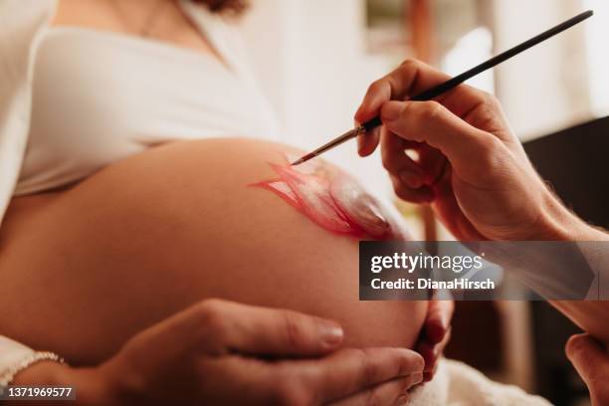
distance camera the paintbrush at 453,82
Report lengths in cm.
29 cm

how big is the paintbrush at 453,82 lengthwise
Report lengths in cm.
18 cm

